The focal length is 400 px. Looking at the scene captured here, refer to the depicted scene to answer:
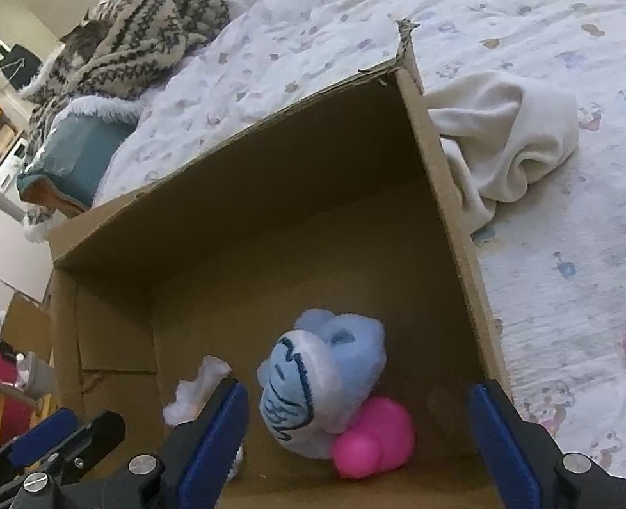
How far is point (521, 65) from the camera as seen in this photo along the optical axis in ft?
0.988

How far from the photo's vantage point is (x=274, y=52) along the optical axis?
27.17 inches

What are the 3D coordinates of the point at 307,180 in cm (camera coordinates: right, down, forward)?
(-0.4, -4.3, 22.8)

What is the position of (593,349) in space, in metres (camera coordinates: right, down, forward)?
(0.154, 0.050, 0.173)

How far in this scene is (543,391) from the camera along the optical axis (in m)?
0.178

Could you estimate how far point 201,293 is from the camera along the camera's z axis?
12.20 inches

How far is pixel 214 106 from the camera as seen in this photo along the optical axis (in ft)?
2.063

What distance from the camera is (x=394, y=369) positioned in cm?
21.9

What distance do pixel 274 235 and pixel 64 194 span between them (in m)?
0.448

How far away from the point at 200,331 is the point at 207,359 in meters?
0.038

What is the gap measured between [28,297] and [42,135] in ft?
6.695

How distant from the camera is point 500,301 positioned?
0.215m

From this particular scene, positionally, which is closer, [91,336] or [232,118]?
[91,336]

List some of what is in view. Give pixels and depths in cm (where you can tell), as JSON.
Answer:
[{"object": "cream cloth", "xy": [505, 143], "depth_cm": 21.8}, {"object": "fish plush", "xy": [295, 386], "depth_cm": 16.0}, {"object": "box", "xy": [443, 177]}]

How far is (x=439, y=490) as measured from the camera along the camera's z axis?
147mm

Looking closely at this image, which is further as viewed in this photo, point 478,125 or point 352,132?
point 478,125

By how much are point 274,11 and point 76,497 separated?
93.4 cm
